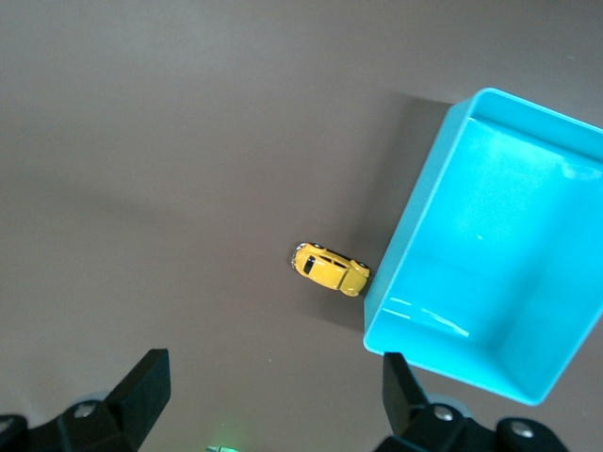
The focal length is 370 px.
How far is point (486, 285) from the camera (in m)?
0.52
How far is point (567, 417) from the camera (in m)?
0.57
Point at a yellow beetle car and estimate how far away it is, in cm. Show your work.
Position in the image: (330, 268)
Edges: (294, 253), (365, 283)
Apparent size = sqrt((365 - 294)^2 + (283 - 253)^2) = 77 px
Real size ≈ 10.7 cm
Distance = focal length * real size / apparent size = 370 * 10.7 / 77 = 51.4 cm
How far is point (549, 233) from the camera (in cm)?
49.2
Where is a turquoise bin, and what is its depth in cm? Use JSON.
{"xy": [486, 291], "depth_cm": 52.0}
